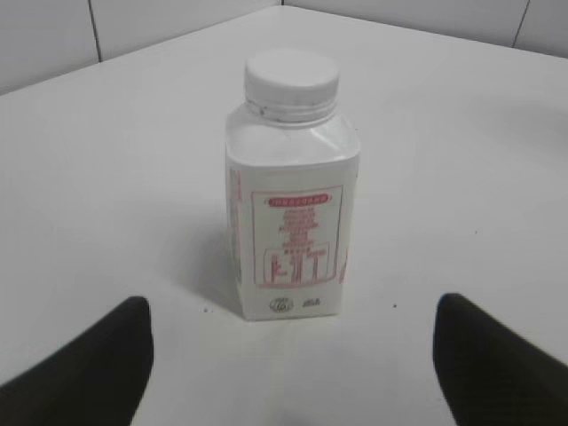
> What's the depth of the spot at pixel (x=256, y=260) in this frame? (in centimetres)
22.2 centimetres
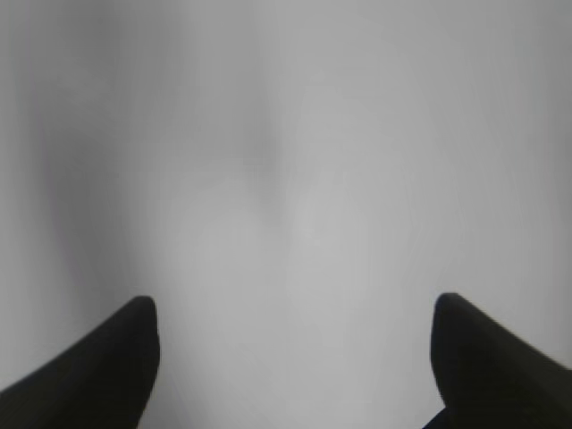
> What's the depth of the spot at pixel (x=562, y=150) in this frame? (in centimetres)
28.2 centimetres
